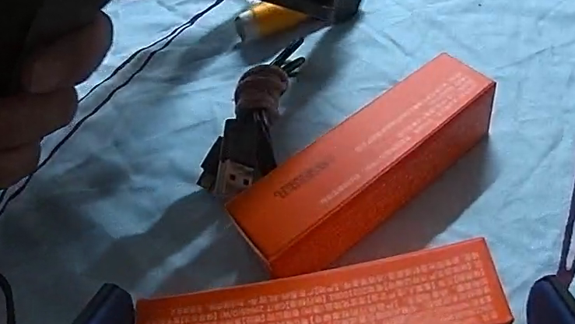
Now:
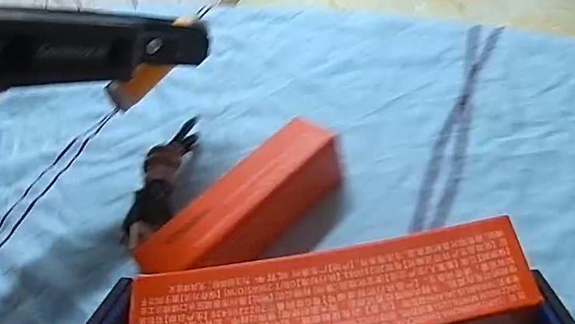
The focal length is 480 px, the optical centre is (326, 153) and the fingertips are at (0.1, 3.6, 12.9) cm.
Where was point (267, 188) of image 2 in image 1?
[416, 136]
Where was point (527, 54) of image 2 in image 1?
out of view
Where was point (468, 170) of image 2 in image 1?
out of view
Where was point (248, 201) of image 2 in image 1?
[391, 150]
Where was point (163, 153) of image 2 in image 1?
[265, 77]
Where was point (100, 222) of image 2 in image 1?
[168, 154]
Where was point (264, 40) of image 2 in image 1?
out of view
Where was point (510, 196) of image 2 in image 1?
out of view
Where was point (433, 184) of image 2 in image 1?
out of view
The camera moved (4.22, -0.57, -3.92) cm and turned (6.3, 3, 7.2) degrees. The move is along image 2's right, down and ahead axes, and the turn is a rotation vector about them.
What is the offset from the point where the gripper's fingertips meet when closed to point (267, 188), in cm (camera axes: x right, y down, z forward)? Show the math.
Same point in image 1: (416, 136)
Lens distortion: small
With the camera's turn undone = (416, 136) rotated by (-6.3, -3, -7.2) degrees = (391, 179)
Disparity in x = 391 - 267 = 124 px
Pixels from centre = 391 - 326 = 65 px
Depth = (focal length × move right - pixels from centre × move ahead) / disparity = (480 × 4.22 - 65 × (-3.92)) / 124 = (2025.6 - (-254.8)) / 124 = 2280.4 / 124 = 18.4 cm
Right of the camera = (x - centre x) × depth / focal length = (267 - 326) × 18.4 / 480 = -2.3 cm
Down from the camera = (y - centre y) × depth / focal length = (188 - 153) × 18.4 / 480 = 1.3 cm
From the fingertips = (right, down, depth) - fingertips = (-2.3, 1.3, 18.4) - (0.1, 3.6, 12.9) = (-2.4, -2.3, 5.5) cm
Between the fingers? no
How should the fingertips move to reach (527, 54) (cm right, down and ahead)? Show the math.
Same point in image 1: out of view, so can't triangulate
Depth by eye ≈ 24.8 cm
Right of the camera ≈ 11.3 cm
Down from the camera ≈ -5.6 cm
From the fingertips = (right, down, depth) - fingertips = (11.3, -5.6, 24.8) - (0.1, 3.6, 12.9) = (11.2, -9.2, 11.9) cm
Between the fingers? no
